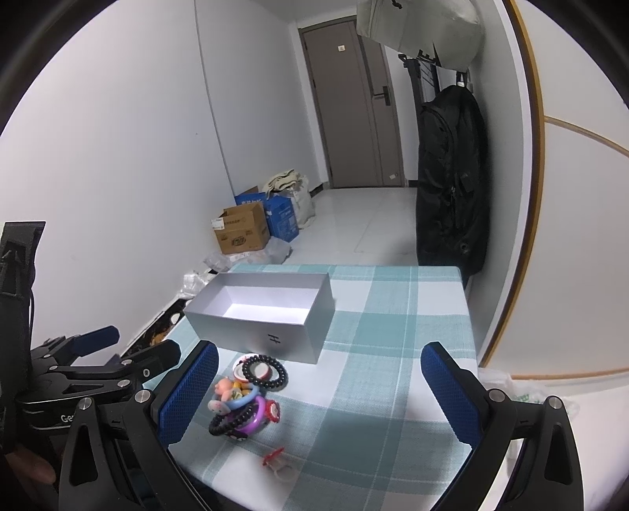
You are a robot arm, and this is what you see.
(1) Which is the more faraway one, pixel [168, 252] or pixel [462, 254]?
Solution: Pixel [168, 252].
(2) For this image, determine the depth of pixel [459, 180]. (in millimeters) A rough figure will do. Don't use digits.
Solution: Three hundred eighty-two millimetres.
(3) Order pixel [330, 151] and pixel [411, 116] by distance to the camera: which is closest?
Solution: Pixel [411, 116].
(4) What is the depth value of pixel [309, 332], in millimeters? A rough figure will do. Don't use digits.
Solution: Two hundred forty-five millimetres.
